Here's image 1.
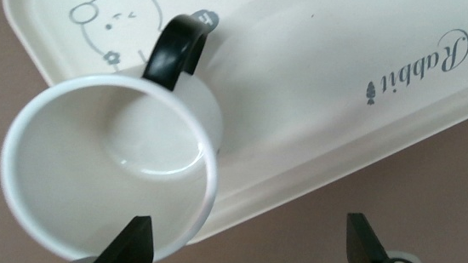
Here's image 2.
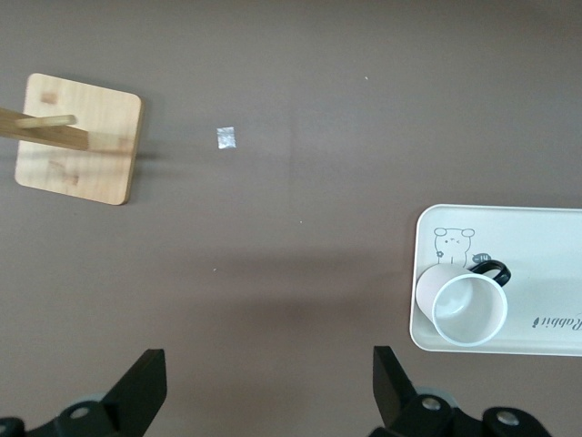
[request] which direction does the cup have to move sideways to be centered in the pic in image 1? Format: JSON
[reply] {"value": "right"}
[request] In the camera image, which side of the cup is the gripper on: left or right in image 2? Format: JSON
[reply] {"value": "left"}
